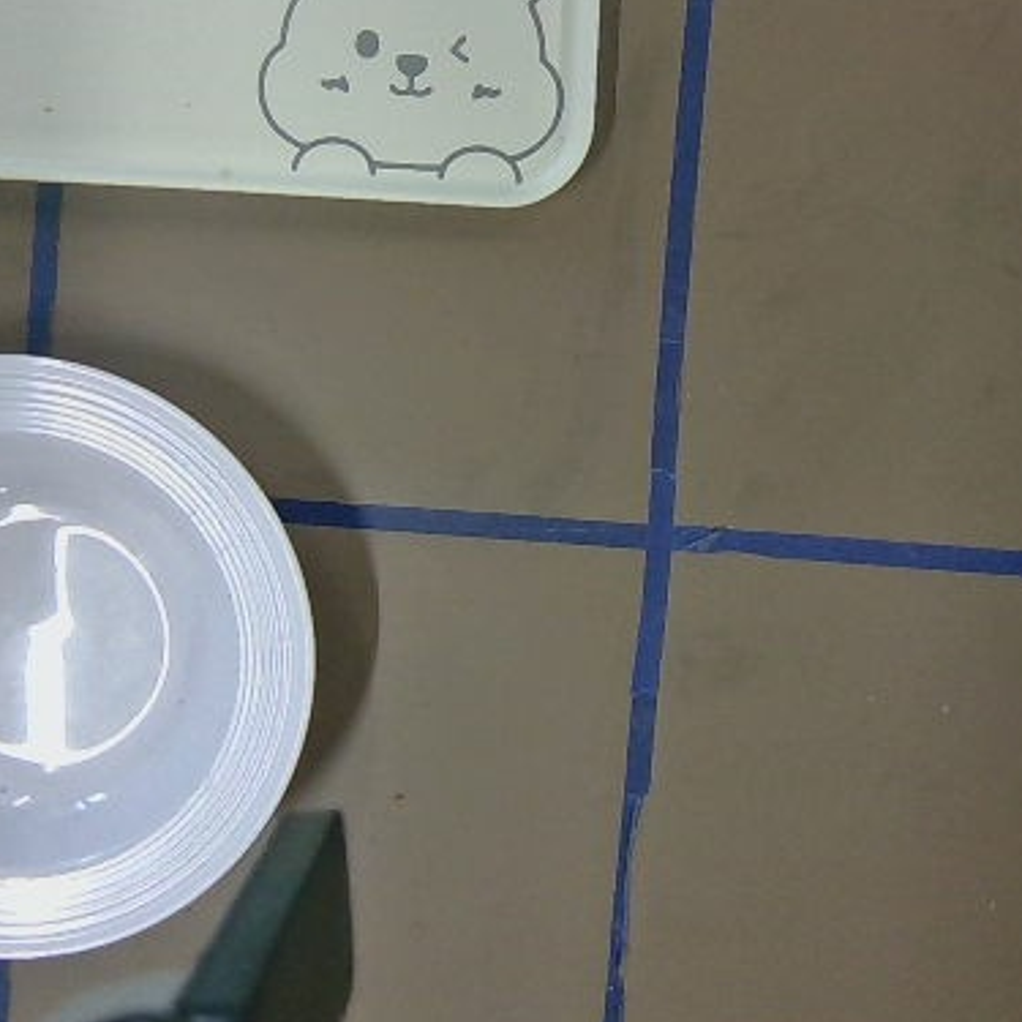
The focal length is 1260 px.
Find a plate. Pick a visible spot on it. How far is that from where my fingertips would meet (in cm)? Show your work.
Where the fingertips would meet: at (728, 841), depth ≈ 16.0 cm
Plate: at (36, 620), depth ≈ 48.8 cm
Ahead = object depth - fingertip depth = 48.8 - 16.0 = 32.8 cm
Right of the fingertips ≈ -24.6 cm
Down from the fingertips ≈ 3.8 cm
Distance = √(ahead² + right² + down²) = √(32.8² + (-24.6)² + 3.8²) = 41.2 cm
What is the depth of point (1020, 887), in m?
0.50
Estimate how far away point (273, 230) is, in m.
0.49
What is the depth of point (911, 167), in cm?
49.3
